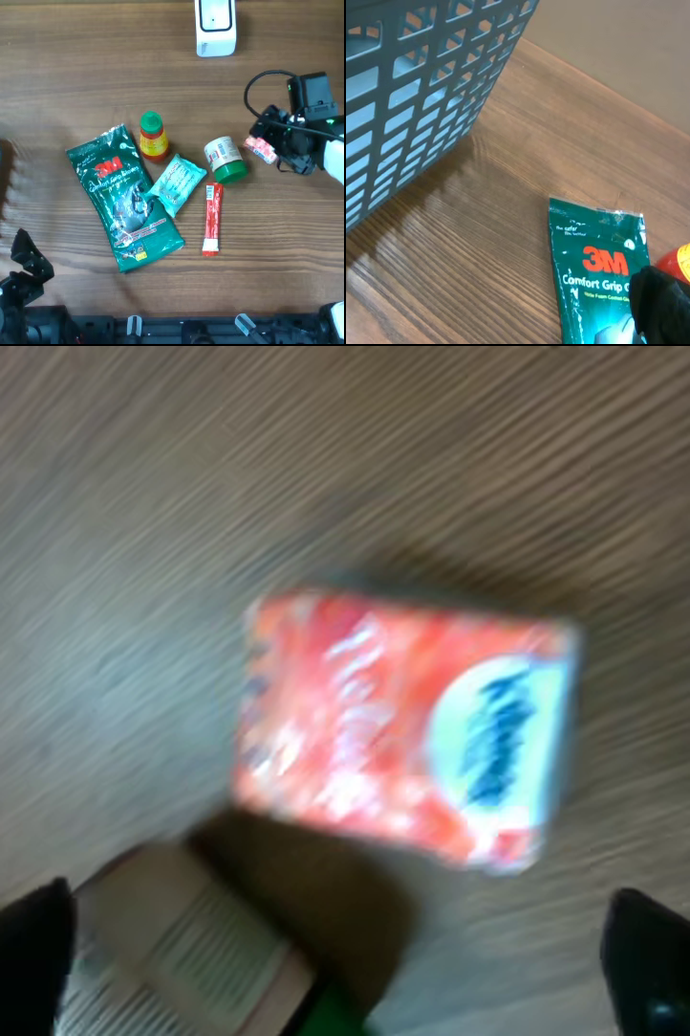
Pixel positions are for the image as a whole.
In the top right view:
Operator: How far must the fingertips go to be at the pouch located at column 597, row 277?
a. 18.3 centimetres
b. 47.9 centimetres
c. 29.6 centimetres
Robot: c
